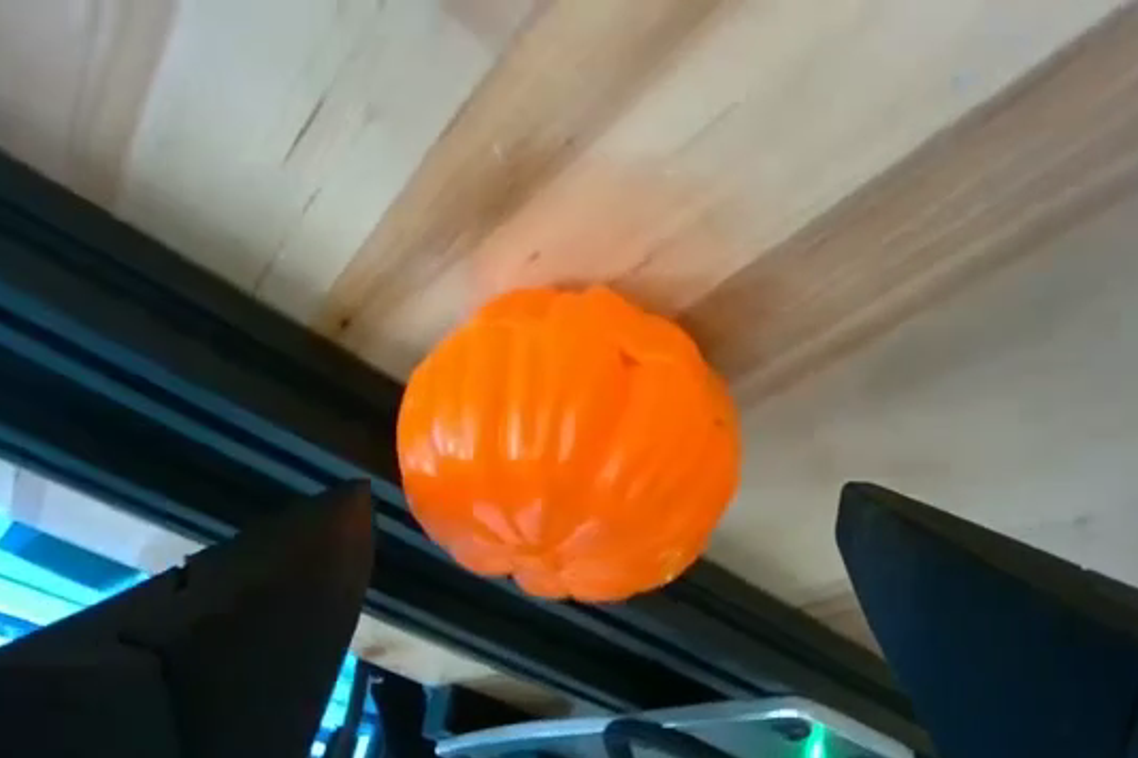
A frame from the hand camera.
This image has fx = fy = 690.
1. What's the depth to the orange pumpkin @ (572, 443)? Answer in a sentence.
From the lens, the orange pumpkin @ (572, 443) is about 8.9 centimeters away.
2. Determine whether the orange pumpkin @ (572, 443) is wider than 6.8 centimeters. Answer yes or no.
no
